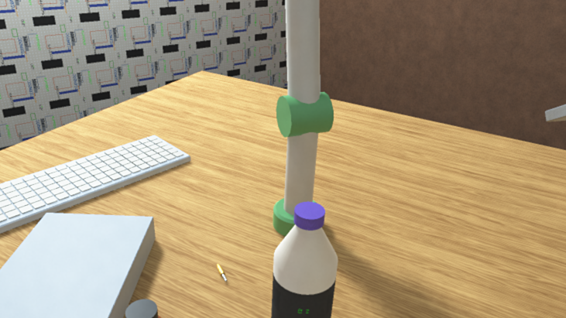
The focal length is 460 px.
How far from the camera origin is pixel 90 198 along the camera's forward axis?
0.780m

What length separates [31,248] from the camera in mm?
604

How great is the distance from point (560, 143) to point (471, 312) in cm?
202.2

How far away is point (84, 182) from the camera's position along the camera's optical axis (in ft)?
2.621

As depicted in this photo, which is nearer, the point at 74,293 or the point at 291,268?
the point at 291,268

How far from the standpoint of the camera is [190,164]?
906mm

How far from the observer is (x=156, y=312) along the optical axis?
1.463 ft

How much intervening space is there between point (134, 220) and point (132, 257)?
0.083 m

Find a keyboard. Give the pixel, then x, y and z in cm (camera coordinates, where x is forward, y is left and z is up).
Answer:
[49, 192], at (76.6, 39.3, -5.6)

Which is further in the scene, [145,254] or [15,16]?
[15,16]

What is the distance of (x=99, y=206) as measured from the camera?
0.766m

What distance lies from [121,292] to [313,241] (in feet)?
0.854

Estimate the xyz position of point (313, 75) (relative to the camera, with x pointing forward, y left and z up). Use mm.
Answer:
(615, -41, 114)

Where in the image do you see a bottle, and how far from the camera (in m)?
(303, 280), 0.443 m

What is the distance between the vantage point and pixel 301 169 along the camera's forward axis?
667 millimetres

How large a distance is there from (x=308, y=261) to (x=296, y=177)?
243 millimetres

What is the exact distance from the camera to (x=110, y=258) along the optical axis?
59.5 cm

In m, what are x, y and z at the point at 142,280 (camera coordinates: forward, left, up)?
(0.619, 0.189, -0.164)

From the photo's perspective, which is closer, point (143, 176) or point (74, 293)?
point (74, 293)
